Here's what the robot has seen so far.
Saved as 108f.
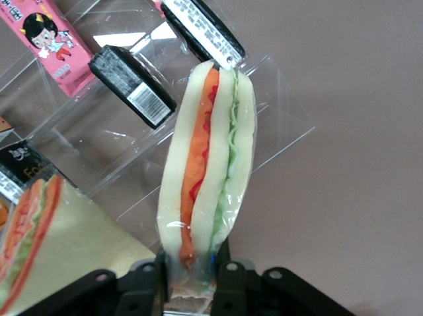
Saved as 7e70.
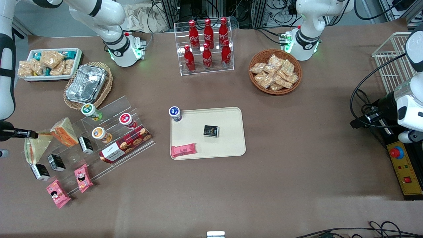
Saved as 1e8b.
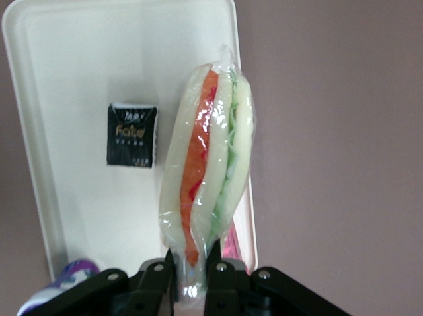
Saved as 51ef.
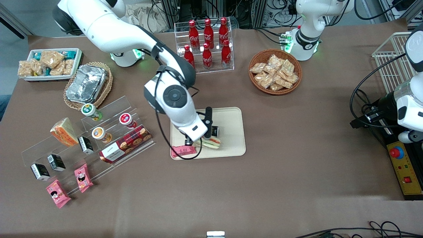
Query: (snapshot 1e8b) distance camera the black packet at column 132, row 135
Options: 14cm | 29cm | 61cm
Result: 29cm
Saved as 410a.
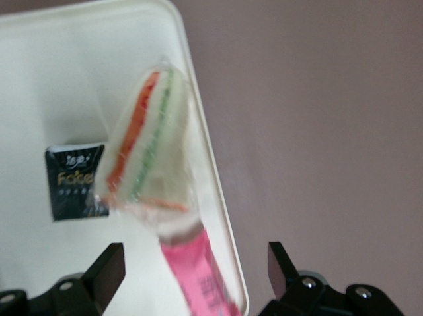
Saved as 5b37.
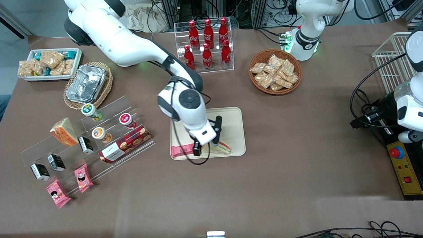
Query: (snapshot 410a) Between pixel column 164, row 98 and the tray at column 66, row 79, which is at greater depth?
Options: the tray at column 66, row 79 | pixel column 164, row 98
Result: the tray at column 66, row 79
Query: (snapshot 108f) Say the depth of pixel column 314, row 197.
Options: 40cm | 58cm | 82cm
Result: 40cm
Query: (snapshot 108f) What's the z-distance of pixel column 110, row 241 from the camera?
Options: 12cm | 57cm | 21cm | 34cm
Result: 21cm
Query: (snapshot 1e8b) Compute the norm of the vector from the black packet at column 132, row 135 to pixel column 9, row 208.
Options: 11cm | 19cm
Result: 19cm
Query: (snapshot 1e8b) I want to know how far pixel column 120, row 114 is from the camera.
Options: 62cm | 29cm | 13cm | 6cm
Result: 29cm
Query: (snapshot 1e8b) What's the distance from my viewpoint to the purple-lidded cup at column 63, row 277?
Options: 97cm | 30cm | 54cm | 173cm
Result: 30cm
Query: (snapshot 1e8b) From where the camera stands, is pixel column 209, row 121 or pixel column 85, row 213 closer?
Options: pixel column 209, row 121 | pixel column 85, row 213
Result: pixel column 209, row 121
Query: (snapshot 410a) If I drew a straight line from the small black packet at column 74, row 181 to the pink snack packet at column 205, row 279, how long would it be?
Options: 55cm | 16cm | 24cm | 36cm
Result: 16cm
